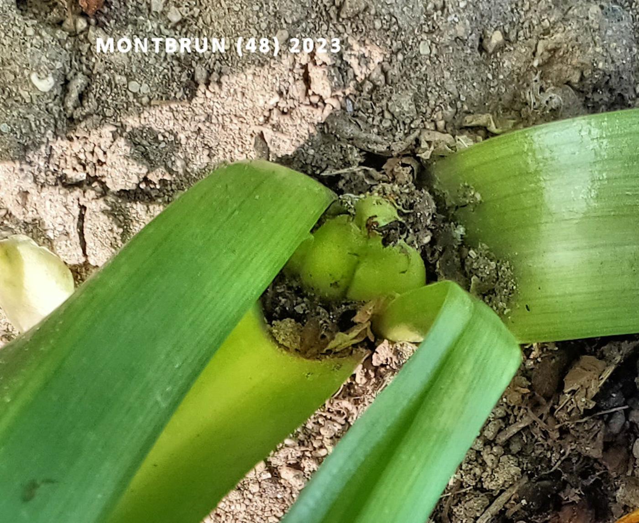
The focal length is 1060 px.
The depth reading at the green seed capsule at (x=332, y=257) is 16.5 cm.
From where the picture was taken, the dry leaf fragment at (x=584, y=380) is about 18.0 cm away.
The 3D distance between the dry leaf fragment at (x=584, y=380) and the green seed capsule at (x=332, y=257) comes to 5.0 cm.
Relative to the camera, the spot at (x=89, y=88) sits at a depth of 18.0 cm.
